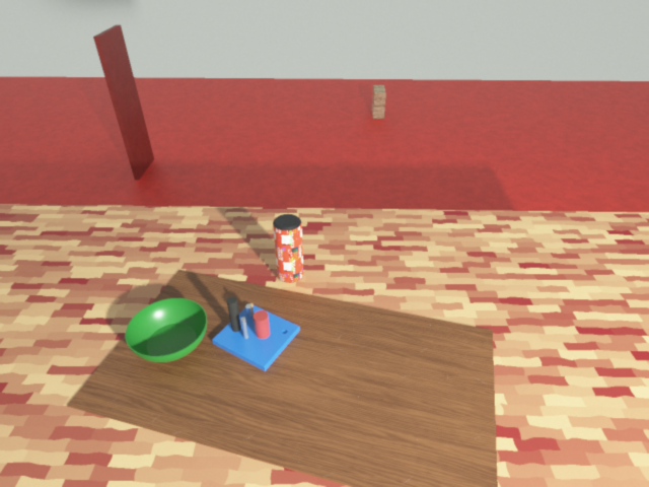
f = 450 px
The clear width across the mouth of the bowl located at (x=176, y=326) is 0.13 m.
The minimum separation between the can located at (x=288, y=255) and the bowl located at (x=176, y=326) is 0.17 m.
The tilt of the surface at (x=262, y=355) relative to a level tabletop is 0°.
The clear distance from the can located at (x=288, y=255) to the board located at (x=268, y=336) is 0.09 m.
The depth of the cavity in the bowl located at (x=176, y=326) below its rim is 0.04 m.
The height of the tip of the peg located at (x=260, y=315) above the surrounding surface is 0.04 m.
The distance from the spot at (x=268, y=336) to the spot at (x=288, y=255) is 0.16 m.
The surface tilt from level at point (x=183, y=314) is 52°.
